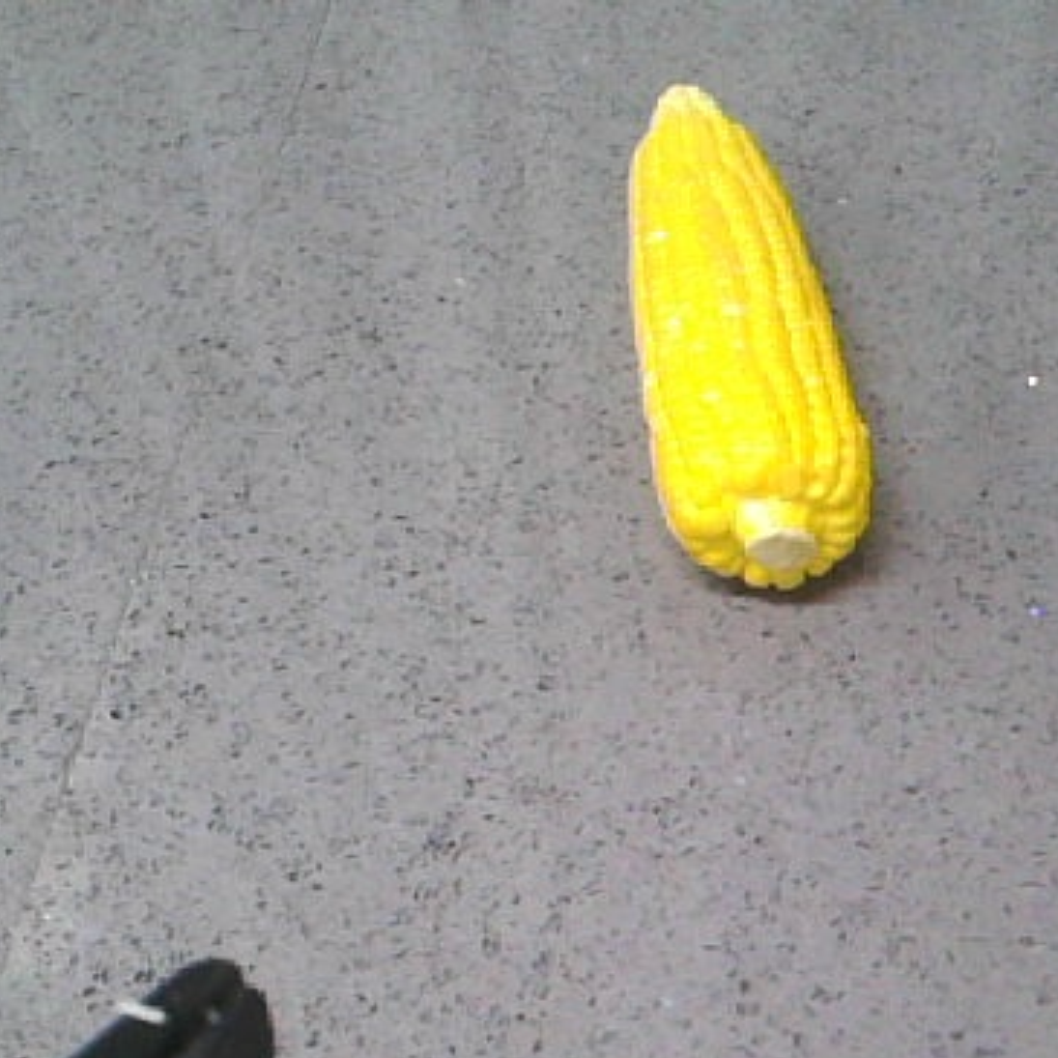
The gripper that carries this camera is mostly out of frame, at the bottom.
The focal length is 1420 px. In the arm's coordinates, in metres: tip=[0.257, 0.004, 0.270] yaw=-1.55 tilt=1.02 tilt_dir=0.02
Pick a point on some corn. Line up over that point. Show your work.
Corn: pixel (749, 404)
Spot straight below the gripper: below the picture
Offset right in the picture ~ 0.014 m
Offset up in the picture ~ 0.197 m
Picture right, in the arm's axes = (cos(yaw), sin(yaw)) = (cos(-1.55), sin(-1.55)) = (0.021, -1.000)
Picture up, in the arm's axes = (-sin(yaw), cos(yaw)) = (1.000, 0.021)
Move = offset right * picture right + offset up * picture up = 0.014 * (0.021, -1.000) + 0.197 * (1.000, 0.021) = (0.197, -0.010) m
Target = tip + move = (0.257, 0.004) + (0.197, -0.010) = (0.454, -0.006) m
Distance to move = sqrt(0.197**2 + (-0.010)**2) = 0.197 m
Already lined up (within 0.02 m)? 0.197 >= 0.02, so no
